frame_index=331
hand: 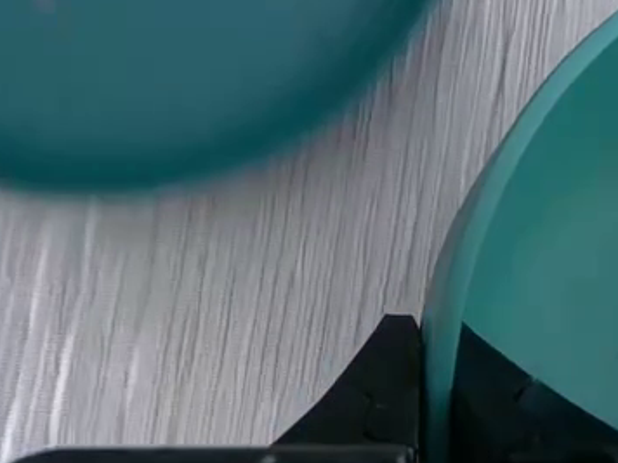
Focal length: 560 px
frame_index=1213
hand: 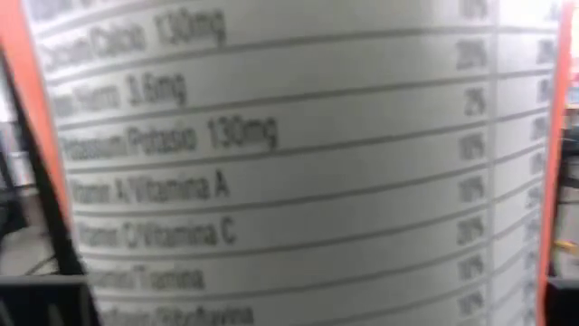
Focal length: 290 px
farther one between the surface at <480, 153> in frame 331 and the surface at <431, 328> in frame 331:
The surface at <480, 153> in frame 331.
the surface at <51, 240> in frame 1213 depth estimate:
0.61 m.
